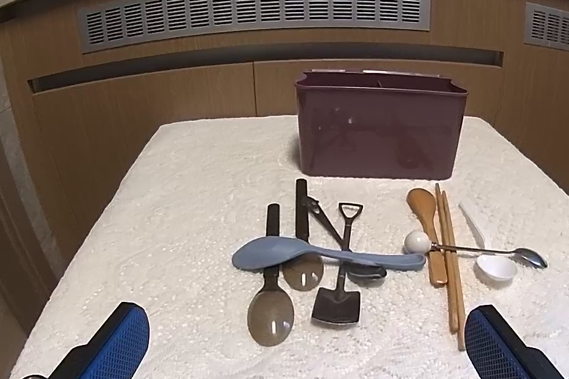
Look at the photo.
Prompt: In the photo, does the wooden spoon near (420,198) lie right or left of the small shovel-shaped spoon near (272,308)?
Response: Right

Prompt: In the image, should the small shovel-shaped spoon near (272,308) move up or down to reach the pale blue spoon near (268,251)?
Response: Up

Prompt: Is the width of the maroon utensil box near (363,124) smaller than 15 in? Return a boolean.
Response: True

